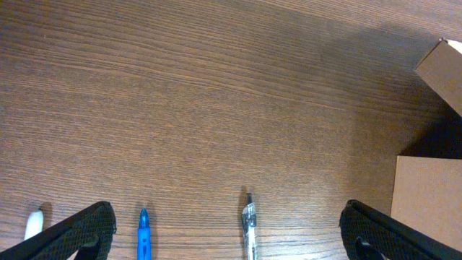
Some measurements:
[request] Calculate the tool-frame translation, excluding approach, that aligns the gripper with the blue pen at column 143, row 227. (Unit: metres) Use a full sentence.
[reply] The sideways and vertical offset from the gripper's axis to the blue pen at column 143, row 227 is 0.080 m to the left and 0.102 m down.
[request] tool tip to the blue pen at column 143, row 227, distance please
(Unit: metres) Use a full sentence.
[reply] The blue pen at column 143, row 227 sits 0.154 m from the gripper's fingertips.
